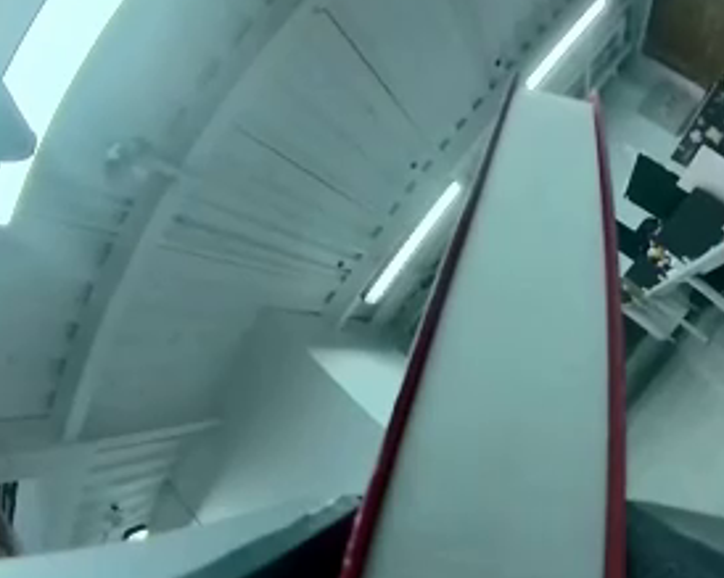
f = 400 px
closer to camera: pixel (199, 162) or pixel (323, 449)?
pixel (199, 162)
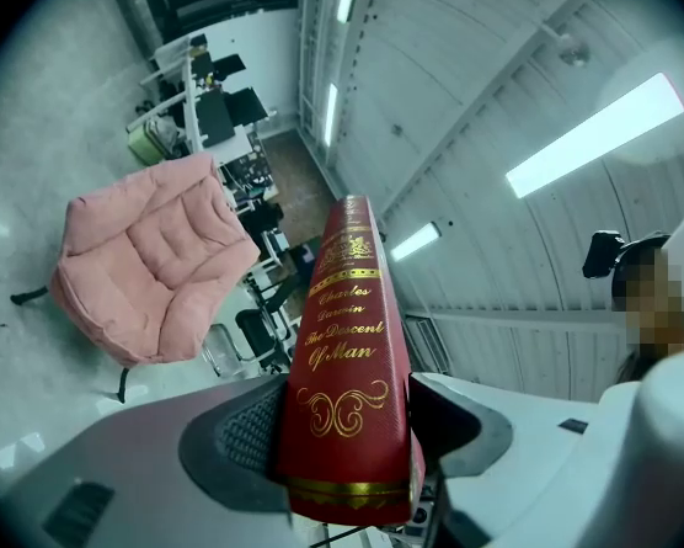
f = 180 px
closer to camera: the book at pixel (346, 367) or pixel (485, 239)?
book at pixel (346, 367)
